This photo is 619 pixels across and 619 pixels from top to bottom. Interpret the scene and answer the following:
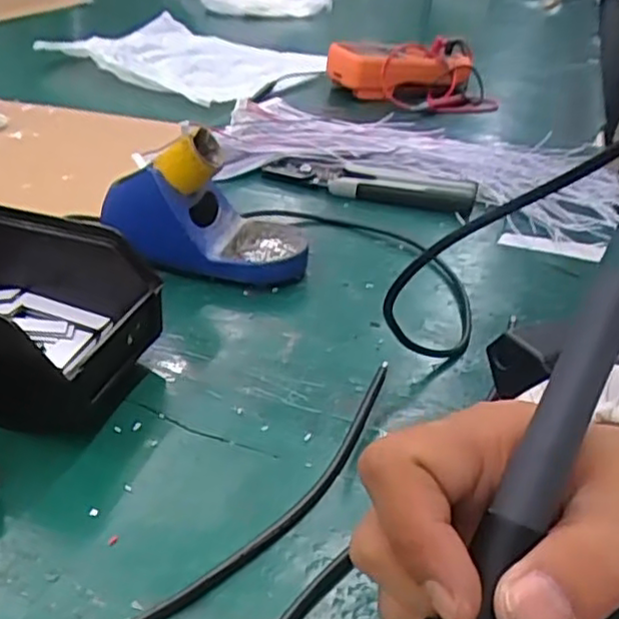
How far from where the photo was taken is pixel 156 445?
34.1cm

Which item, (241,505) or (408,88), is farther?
(408,88)

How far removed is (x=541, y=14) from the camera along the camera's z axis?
169.6 centimetres

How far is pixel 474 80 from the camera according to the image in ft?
3.142

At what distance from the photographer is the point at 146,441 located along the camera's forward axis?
0.342 meters

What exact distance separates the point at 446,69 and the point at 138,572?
810 mm

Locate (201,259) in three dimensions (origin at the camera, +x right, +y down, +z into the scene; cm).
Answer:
(-7.7, -3.4, 47.9)

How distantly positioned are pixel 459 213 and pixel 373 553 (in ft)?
1.534

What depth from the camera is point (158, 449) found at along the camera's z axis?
0.338 m

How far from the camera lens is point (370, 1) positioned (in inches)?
66.11

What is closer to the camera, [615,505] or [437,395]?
[615,505]

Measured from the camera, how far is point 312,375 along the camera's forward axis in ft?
1.319

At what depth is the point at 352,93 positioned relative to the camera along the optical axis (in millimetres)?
886

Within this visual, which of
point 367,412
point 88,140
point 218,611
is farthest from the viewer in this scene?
point 88,140

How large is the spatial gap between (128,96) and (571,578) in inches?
32.45

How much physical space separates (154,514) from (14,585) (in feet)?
0.221

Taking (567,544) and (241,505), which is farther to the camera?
(241,505)

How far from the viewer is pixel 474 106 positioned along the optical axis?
935 mm

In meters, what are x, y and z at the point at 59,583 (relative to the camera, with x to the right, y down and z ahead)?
(-0.104, 0.114, 0.263)

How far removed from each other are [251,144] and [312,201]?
0.099 metres

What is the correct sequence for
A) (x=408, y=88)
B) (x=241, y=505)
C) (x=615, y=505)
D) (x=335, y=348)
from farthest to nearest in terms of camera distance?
(x=408, y=88) > (x=335, y=348) > (x=241, y=505) > (x=615, y=505)

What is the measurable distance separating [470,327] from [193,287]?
0.191m

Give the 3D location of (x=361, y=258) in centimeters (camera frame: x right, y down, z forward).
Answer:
(3.8, -3.7, 53.5)
